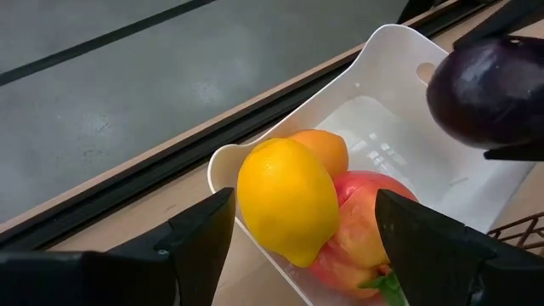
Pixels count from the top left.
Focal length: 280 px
nearer of the white tray near (x=369, y=106) and the lemon near (x=287, y=202) ... lemon
the lemon near (x=287, y=202) - width (inches) ... 2.3
the red fruit near (x=352, y=262) camera distance (inches) ... 5.9
